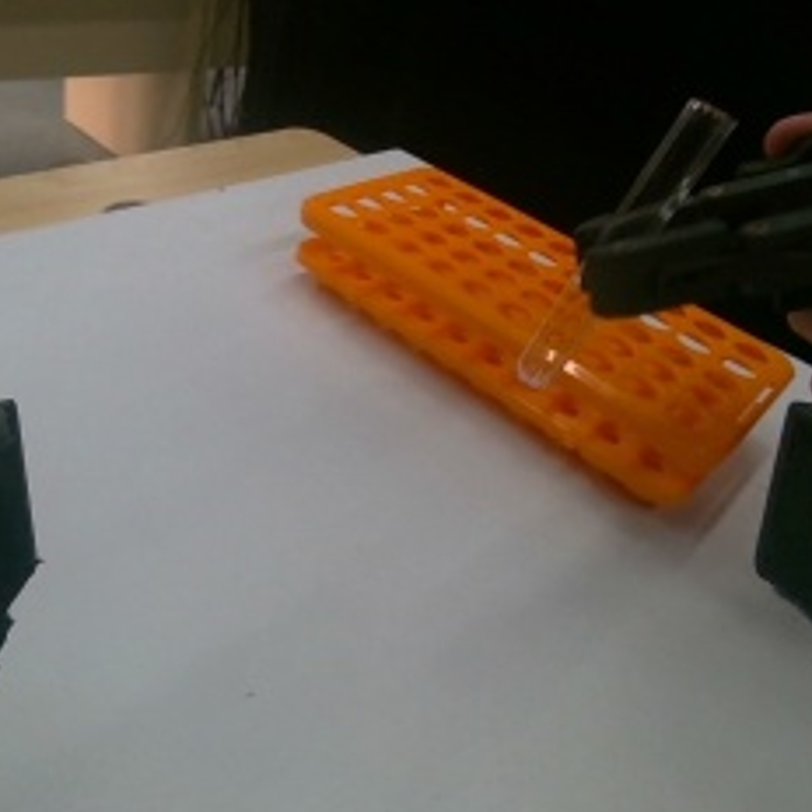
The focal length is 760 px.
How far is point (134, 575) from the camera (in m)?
0.259
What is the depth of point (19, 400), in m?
0.315
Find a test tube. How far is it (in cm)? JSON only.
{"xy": [705, 127], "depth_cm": 21.6}
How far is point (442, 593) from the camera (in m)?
0.282
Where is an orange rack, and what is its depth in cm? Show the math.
Pixel: (435, 260)
Opposite edges: (306, 201), (737, 441)
Apparent span = sqrt((737 - 306)**2 + (441 - 201)**2) = 493 px
True span ~ 24.0 cm
Depth = focal length * true span / apparent span = 760 * 24.0 / 493 = 37.0 cm
